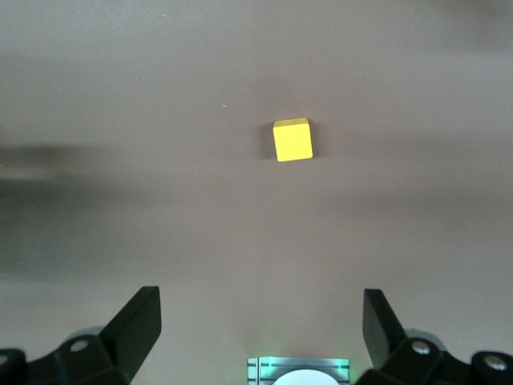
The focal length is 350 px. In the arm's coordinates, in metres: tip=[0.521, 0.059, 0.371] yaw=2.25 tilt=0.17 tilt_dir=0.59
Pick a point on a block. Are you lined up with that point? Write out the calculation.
Block: at (292, 141)
Spot straight below the gripper: (281, 147)
Error right in the picture ~ 0.015 m
Error up in the picture ~ 0.009 m
Picture right, in the arm's axes = (cos(yaw), sin(yaw)) = (cos(2.25), sin(2.25)) = (-0.628, 0.778)
Picture up, in the arm's axes = (-sin(yaw), cos(yaw)) = (-0.778, -0.628)
Move = error right * picture right + error up * picture up = 0.015 * (-0.628, 0.778) + 0.009 * (-0.778, -0.628) = (-0.016, 0.006) m
Target = tip + move = (0.521, 0.059) + (-0.016, 0.006) = (0.505, 0.065) m
Distance to move = sqrt((-0.016)**2 + 0.006**2) = 0.017 m
Lined up (within 0.02 m)? 0.017 < 0.02, so yes
